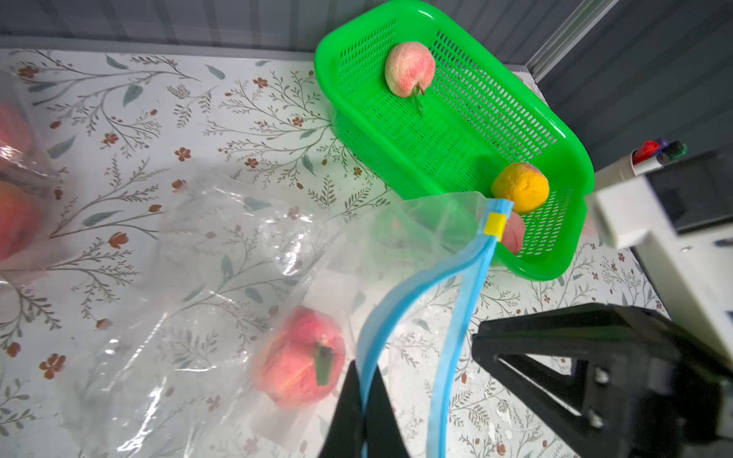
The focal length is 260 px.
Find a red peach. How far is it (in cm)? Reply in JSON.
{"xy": [410, 62], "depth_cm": 36.6}
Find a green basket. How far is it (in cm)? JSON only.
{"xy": [487, 124], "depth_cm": 43.1}
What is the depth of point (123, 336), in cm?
23.2
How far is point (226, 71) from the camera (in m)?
0.356
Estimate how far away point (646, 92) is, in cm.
48.5
